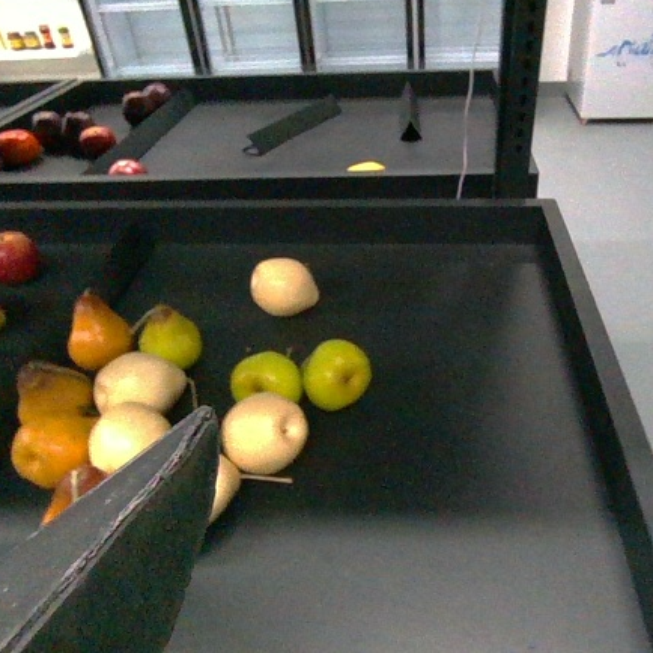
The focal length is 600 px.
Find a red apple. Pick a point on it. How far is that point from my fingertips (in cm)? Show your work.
Where the fingertips would meet: at (461, 433), depth ≈ 10.0 cm
Red apple: at (8, 253), depth ≈ 87.1 cm
Ahead = object depth - fingertip depth = 87.1 - 10.0 = 77.1 cm
Right of the fingertips ≈ -60.4 cm
Down from the fingertips ≈ -8.9 cm
Straight-line distance = √(ahead² + right² + down²) = √(77.1² + (-60.4)² + (-8.9)²) = 98.3 cm
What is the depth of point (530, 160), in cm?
94.9
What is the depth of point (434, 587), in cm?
50.0
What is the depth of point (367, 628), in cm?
47.2
